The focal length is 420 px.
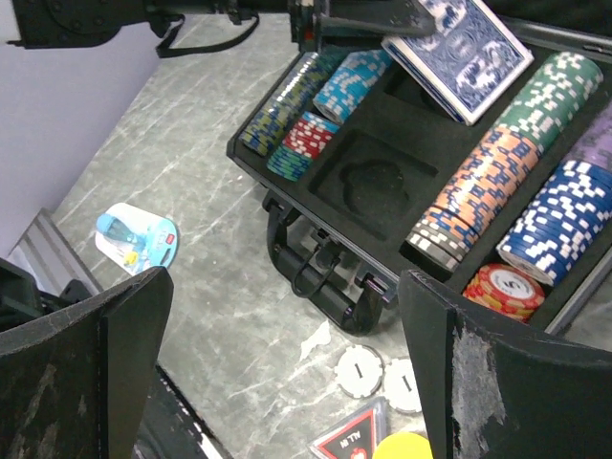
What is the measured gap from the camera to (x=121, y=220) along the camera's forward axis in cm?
54.7

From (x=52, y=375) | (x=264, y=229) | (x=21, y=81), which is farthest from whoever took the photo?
(x=21, y=81)

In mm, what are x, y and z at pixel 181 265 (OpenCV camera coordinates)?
(-142, 41, 468)

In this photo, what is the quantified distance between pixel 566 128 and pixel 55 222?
2.203 feet

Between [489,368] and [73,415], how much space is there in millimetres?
85

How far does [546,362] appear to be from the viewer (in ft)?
0.21

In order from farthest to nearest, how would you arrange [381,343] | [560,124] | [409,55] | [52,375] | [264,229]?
[264,229], [381,343], [409,55], [560,124], [52,375]

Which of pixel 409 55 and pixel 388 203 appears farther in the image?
pixel 388 203

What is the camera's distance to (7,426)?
0.07 metres

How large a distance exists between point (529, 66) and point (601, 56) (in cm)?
4.3

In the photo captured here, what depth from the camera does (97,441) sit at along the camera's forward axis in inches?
3.81

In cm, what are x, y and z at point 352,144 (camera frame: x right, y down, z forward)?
(4.0, -7.4, 36.2)

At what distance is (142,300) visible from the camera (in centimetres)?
12.4

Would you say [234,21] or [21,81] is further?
[21,81]

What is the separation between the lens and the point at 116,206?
569 millimetres

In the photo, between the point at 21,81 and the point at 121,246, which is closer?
the point at 121,246

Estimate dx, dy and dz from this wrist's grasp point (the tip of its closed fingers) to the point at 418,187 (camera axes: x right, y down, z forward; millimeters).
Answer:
(94, -50, 171)

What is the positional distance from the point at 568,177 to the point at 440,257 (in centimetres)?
8.8

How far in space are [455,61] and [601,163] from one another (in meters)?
0.12

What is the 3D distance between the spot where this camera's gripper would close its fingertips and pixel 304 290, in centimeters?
21.1

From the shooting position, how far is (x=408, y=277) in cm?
13.8

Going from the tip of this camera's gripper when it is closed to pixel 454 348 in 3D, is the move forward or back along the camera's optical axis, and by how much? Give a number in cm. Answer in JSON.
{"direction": "back", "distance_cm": 5.3}

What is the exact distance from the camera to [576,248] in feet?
0.78

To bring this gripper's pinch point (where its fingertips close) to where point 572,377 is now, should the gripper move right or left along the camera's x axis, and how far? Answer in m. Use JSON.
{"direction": "right", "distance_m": 0.044}

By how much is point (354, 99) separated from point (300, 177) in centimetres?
8.2

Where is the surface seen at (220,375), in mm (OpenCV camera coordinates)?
(-81, 137, 390)

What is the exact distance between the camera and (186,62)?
2.060ft
